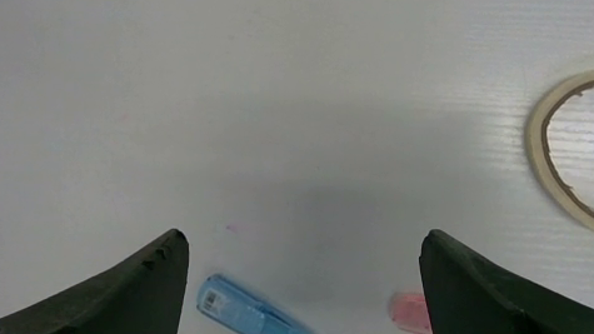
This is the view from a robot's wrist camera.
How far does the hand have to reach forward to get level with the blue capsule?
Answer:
5.0 centimeters along the approach axis.
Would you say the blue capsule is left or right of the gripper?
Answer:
The blue capsule? left.
